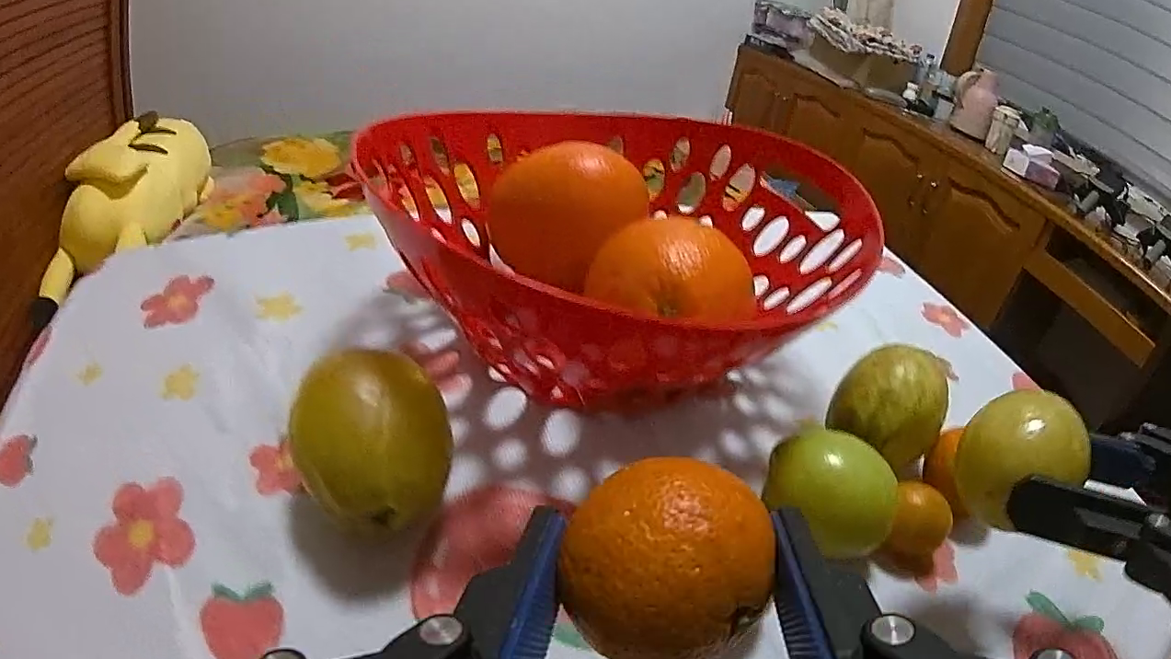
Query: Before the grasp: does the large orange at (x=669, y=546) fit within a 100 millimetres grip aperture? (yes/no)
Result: Yes
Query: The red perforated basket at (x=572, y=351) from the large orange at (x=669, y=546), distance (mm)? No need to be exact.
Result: 99 millimetres
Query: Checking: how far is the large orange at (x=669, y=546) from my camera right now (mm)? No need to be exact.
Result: 101 millimetres
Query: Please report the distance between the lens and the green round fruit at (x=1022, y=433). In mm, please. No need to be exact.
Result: 154 millimetres
